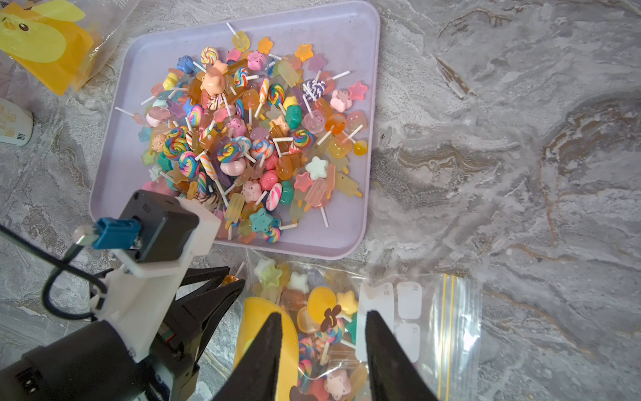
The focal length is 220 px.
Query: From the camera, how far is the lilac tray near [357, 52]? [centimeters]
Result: 25.5 cm
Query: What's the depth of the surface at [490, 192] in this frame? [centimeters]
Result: 20.3 cm
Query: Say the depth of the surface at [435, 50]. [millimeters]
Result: 236 mm
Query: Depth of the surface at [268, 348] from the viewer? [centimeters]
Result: 7.5 cm
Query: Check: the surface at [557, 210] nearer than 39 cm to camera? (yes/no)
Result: yes
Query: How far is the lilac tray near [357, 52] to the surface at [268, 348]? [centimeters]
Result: 27.6 cm
